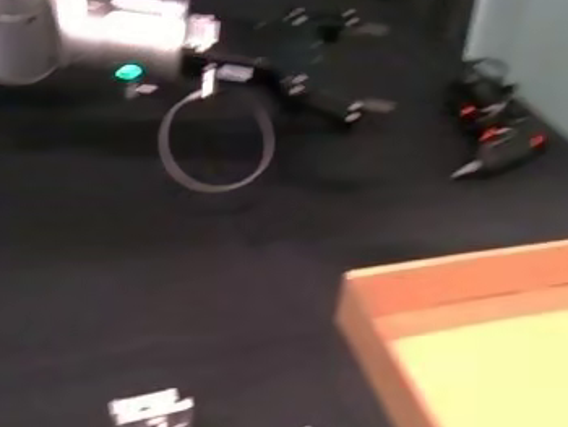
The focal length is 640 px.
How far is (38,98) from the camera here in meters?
0.58

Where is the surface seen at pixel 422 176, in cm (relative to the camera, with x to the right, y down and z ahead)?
(11.8, -3.1, 57.1)

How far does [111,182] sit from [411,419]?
289 millimetres

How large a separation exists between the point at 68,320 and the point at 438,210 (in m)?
0.31

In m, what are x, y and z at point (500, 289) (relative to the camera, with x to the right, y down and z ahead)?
(0.147, 0.053, 0.451)

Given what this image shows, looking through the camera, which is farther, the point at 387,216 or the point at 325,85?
the point at 387,216

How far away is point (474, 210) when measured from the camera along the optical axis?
0.54 metres

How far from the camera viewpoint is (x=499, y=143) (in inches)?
23.14

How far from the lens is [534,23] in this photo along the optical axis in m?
1.08

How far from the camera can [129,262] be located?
42.6 cm

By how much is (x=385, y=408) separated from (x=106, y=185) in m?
0.27

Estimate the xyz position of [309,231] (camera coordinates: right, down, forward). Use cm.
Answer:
(1.8, 1.4, 48.2)

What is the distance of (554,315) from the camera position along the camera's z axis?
0.45 m

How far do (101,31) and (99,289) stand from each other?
0.17 meters

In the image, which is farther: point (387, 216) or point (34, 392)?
point (387, 216)

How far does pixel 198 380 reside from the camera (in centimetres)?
35.7

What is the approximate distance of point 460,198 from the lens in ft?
1.81

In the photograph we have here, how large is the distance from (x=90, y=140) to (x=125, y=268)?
164mm

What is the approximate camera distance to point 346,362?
385 millimetres

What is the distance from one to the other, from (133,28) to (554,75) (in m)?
0.82

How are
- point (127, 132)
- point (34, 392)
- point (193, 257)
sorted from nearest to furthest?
point (34, 392), point (193, 257), point (127, 132)

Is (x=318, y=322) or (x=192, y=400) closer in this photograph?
(x=192, y=400)

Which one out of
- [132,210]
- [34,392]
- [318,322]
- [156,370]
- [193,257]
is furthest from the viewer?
[132,210]
